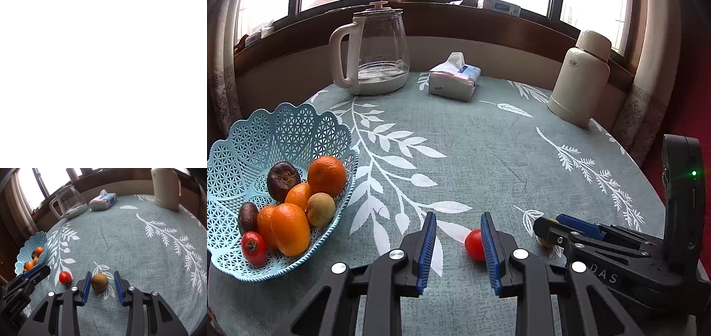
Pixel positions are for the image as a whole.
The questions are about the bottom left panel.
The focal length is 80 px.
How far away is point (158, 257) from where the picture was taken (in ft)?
0.381

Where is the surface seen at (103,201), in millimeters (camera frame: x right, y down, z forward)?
(4, -216, 281)

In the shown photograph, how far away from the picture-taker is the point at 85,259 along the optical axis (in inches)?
6.68

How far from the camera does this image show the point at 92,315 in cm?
9.3

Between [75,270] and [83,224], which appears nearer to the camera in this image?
[75,270]

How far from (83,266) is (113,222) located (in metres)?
0.153

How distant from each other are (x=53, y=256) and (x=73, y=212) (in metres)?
0.277

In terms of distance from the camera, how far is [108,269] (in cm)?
13.8

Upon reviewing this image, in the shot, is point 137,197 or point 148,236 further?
point 137,197

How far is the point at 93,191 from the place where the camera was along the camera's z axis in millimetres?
447

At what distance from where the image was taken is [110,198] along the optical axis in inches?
11.81

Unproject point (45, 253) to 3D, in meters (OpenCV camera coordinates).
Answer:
(-0.186, -0.001, 0.211)

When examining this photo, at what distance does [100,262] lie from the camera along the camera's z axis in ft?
0.501

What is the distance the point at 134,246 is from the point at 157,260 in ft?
0.179

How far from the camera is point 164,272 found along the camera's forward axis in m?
0.097

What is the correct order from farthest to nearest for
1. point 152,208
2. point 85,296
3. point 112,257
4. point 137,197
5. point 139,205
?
point 137,197 → point 139,205 → point 152,208 → point 112,257 → point 85,296

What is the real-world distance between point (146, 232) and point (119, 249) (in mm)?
77

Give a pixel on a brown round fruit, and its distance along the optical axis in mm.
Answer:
[99,281], 108 mm
